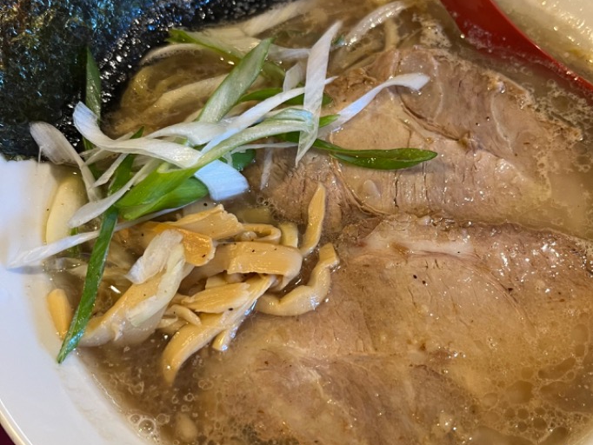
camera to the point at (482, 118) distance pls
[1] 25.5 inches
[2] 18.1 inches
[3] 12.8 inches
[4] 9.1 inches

4

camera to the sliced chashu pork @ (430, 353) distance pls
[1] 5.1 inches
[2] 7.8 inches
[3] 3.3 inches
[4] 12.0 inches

2

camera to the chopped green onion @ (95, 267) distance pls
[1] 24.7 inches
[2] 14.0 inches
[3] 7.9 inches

3

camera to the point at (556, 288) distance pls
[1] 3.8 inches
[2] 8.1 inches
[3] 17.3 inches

2

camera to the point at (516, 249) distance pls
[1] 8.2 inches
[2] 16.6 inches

1

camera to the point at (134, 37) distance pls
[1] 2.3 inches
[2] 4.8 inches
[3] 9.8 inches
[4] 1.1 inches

3

